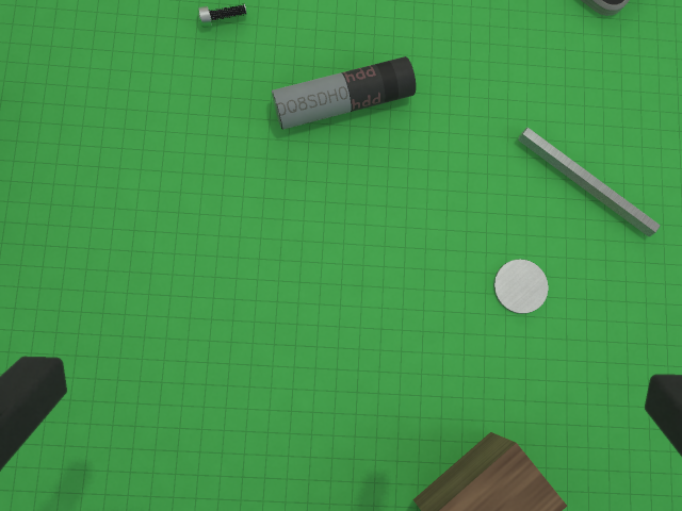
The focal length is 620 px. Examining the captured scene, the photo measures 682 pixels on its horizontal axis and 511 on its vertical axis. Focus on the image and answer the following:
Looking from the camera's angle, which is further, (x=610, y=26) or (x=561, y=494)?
(x=610, y=26)

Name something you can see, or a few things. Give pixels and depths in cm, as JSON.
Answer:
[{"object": "coin", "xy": [520, 286], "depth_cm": 28.6}, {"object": "block", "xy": [491, 482], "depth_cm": 24.0}, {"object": "bolt", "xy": [218, 14], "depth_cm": 29.4}, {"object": "battery", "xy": [344, 93], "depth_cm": 28.0}]

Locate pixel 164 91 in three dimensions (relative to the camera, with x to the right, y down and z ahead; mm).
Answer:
(-84, -78, 293)

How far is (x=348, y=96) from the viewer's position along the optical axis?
0.28 meters

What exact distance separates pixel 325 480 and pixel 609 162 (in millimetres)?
201

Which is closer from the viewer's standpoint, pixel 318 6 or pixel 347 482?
pixel 347 482

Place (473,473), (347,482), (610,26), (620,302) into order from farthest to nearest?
(610,26)
(620,302)
(347,482)
(473,473)

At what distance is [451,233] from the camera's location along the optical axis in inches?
11.43

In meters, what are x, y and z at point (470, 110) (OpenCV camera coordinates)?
(0.063, -0.071, 0.301)

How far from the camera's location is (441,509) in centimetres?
23.8

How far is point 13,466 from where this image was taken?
26.3 cm

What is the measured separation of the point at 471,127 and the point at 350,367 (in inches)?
5.08

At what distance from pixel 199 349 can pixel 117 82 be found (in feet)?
0.43

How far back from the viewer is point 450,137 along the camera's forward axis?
298 millimetres

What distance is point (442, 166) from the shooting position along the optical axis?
11.63 inches

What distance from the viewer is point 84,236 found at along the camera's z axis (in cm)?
28.0

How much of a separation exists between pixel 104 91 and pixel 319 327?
150 millimetres

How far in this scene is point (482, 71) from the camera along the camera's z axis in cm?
30.4
